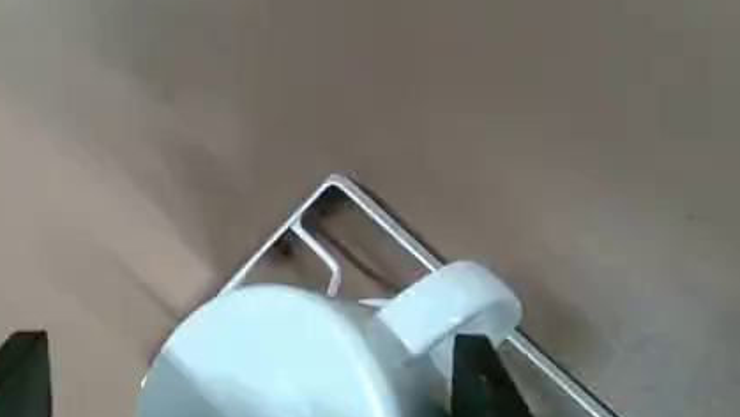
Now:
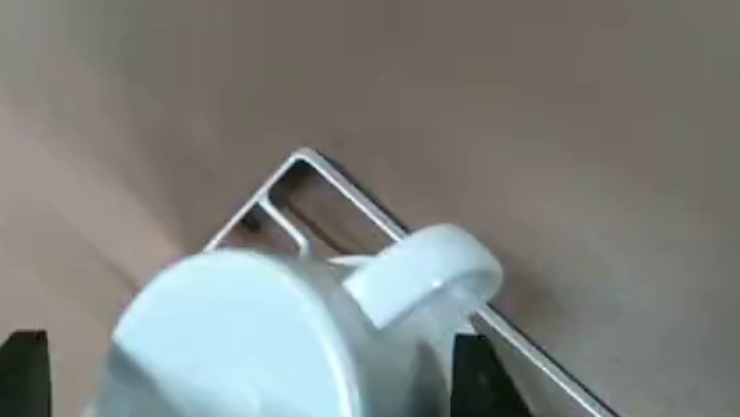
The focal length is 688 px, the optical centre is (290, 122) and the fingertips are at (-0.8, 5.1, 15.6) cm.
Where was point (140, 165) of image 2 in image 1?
[174, 188]
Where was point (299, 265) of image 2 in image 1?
[335, 301]
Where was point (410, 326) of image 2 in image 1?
[440, 351]
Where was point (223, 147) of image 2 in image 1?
[255, 172]
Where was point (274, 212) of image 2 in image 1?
[307, 237]
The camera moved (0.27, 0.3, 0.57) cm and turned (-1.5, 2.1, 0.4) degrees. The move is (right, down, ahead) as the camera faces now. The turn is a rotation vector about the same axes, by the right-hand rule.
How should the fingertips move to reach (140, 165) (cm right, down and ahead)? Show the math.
In image 1: (174, 188)
Lens distortion: small
Corrected for the turn = (174, 188) rotated by (1.5, -2.1, -0.4) degrees = (149, 171)
Shift in x = 149 − 140 = 9 px, too small to triangulate
Depth ≈ 29.0 cm
Right of the camera = (x − centre x) × depth ÷ focal length = (140 − 290) × 29.0 ÷ 688 = -6.3 cm
Down from the camera = (y − centre y) × depth ÷ focal length = (165 − 122) × 29.0 ÷ 688 = 1.8 cm
From the fingertips = (right, down, depth) − fingertips = (-6.3, 1.8, 29.0) − (-0.8, 5.1, 15.6) = (-5.5, -3.3, 13.4) cm
Between the fingers? no
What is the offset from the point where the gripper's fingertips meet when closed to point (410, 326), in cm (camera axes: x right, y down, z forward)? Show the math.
In image 1: (440, 351)
Lens distortion: small
Corrected for the turn = (440, 351) rotated by (1.5, -2.1, -0.4) degrees = (414, 329)
Shift in x = 414 − 410 = 4 px, too small to triangulate
Depth ≈ 14.1 cm
Right of the camera = (x − centre x) × depth ÷ focal length = (410 − 290) × 14.1 ÷ 688 = 2.5 cm
Down from the camera = (y − centre y) × depth ÷ focal length = (326 − 122) × 14.1 ÷ 688 = 4.2 cm
From the fingertips = (right, down, depth) − fingertips = (2.5, 4.2, 14.1) − (-0.8, 5.1, 15.6) = (3.3, -0.9, -1.5) cm
Between the fingers? maybe
